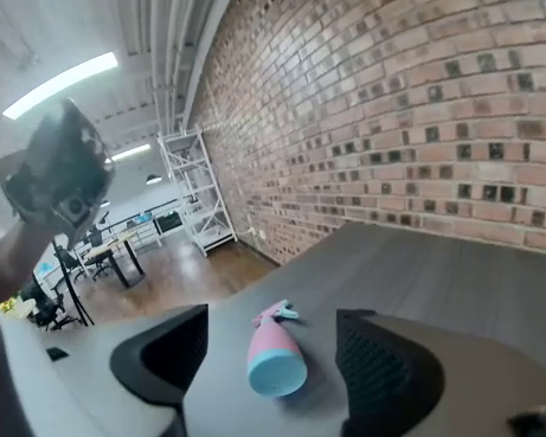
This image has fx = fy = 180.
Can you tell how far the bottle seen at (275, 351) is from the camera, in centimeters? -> Approximately 22.0 centimeters.
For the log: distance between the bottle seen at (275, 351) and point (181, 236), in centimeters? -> About 477.2 centimeters.
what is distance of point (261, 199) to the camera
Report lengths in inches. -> Looks like 65.2 inches.
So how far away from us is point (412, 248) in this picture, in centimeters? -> Close to 44.4 centimeters.
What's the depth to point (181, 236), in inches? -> Depth: 170.6 inches.
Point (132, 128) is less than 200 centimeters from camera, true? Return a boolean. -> False
